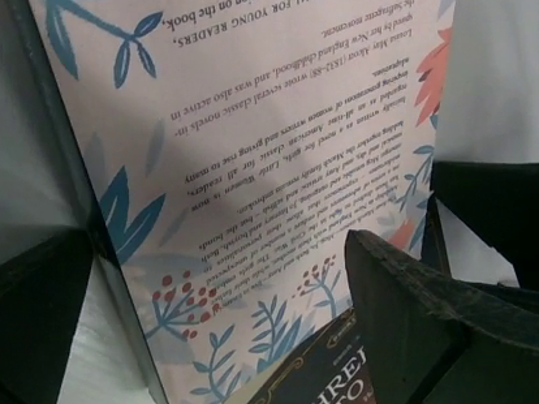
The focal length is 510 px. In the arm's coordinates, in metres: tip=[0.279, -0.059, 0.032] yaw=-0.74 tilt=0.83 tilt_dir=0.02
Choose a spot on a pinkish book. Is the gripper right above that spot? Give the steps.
Pinkish book: at (258, 101)
Spot straight below the gripper: (215, 241)
Error right in the image: about 0.007 m
Error up in the image: about 0.041 m
Image right, in the arm's axes = (cos(yaw), sin(yaw)) = (cos(-0.74), sin(-0.74)) = (0.738, -0.674)
Image up, in the arm's axes = (-sin(yaw), cos(yaw)) = (0.674, 0.738)
Move = error right * image right + error up * image up = 0.007 * (0.738, -0.674) + 0.041 * (0.674, 0.738) = (0.033, 0.026) m
New position = tip + move = (0.279, -0.059) + (0.033, 0.026) = (0.312, -0.033) m
Length of the move = sqrt(0.033^2 + 0.026^2) = 0.042 m
Lined up (within 0.02 m)? 0.042 >= 0.02, so no
